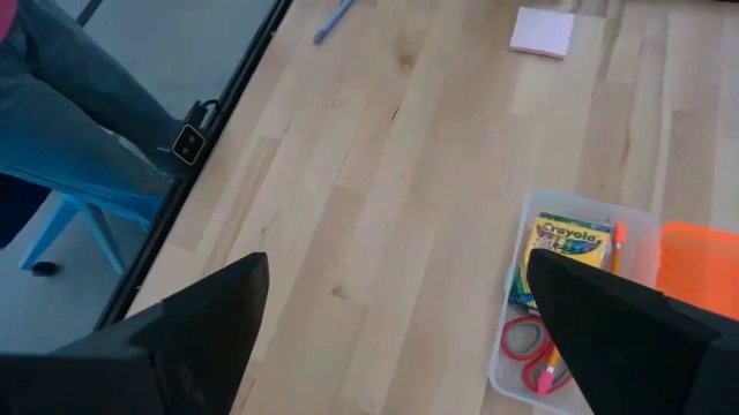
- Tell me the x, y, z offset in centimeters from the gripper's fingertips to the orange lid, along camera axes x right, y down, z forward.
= [34.4, 3.5, 28.6]
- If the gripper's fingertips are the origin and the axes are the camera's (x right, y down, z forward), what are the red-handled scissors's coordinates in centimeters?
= [16.0, 12.8, 26.8]
